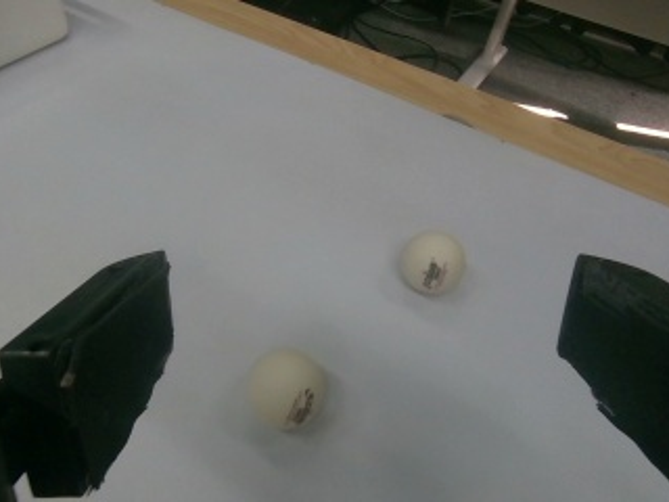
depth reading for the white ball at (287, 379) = 218 millimetres
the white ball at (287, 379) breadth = 37 millimetres
